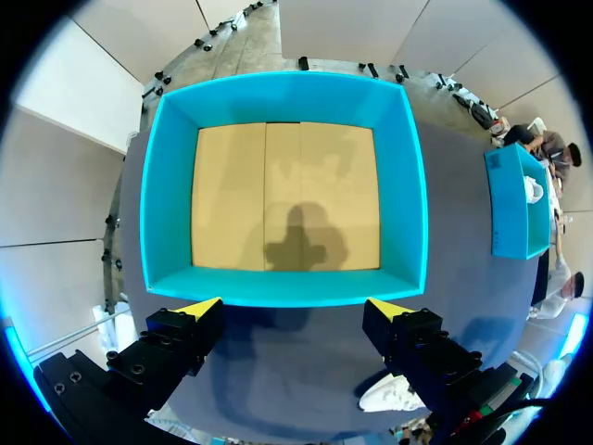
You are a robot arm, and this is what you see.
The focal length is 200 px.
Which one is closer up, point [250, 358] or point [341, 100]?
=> point [341, 100]
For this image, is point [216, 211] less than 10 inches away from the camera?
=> no
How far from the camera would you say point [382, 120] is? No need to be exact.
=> 11 inches
